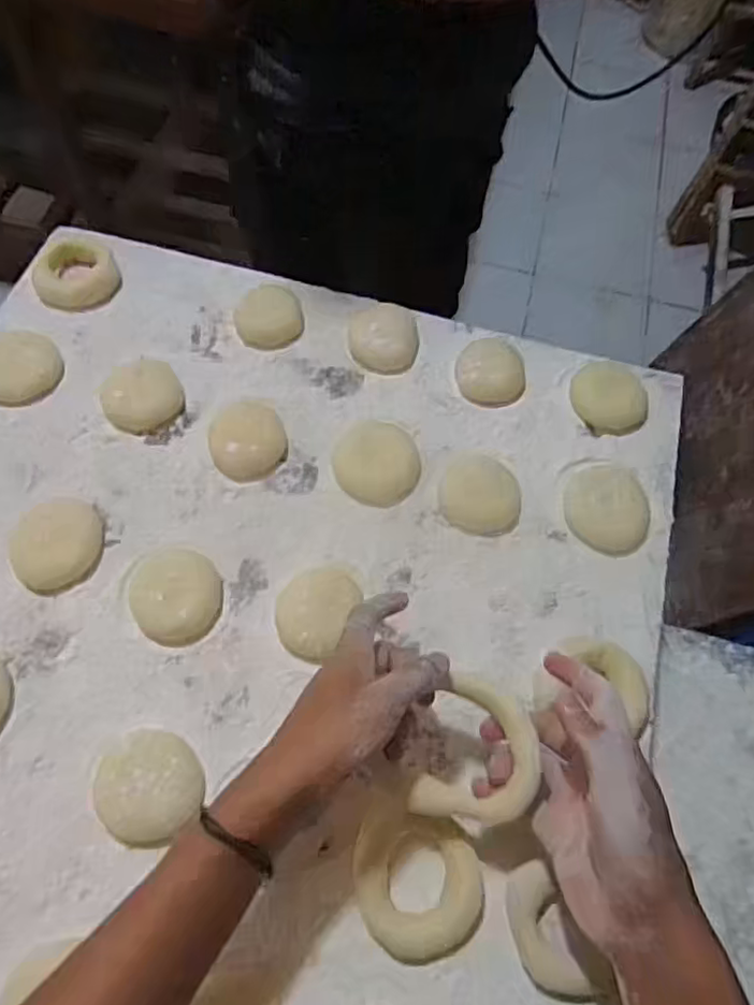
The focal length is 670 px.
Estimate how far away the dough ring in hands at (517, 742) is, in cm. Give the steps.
Edge pixels: (482, 680), (432, 817)
True span ≈ 8.3 cm
Span in the image = √((482 - 432)² + (817 - 680)²) = 146 px
Depth = focal length × true span / span in the image = 670 × 8.3 / 146 = 38.1 cm
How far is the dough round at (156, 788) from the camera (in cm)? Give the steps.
Edge pixels: (147, 728), (147, 848)
True span ≈ 7.3 cm
Span in the image = 848 - 728 = 120 px
Depth = focal length × true span / span in the image = 670 × 7.3 / 120 = 40.8 cm
